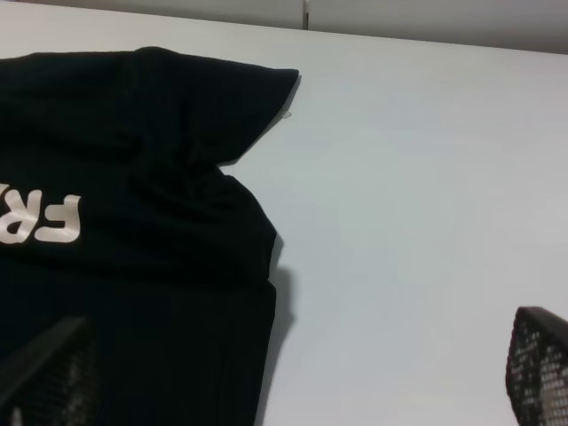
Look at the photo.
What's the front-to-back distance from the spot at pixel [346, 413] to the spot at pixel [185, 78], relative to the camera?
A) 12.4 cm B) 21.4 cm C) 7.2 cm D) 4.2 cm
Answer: B
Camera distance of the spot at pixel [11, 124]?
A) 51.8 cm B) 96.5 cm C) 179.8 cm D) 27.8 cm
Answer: A
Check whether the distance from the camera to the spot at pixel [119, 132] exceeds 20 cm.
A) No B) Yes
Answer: B
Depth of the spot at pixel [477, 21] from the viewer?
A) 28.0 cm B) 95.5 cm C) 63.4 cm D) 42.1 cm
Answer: C
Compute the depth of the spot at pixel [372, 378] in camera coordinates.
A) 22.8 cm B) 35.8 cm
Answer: B
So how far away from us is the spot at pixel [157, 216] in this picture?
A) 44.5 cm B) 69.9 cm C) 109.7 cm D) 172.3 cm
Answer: A
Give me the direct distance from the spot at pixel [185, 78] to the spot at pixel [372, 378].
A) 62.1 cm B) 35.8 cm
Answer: B
